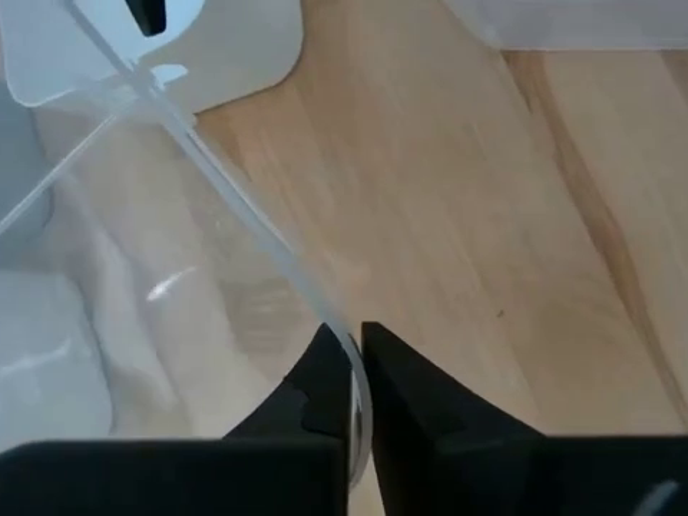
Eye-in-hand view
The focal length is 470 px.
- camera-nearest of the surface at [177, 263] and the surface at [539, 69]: surface at [539, 69]
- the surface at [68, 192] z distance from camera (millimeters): 309
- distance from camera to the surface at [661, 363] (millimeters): 182
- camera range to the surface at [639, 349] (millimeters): 185
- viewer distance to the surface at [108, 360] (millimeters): 305
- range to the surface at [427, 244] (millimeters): 220
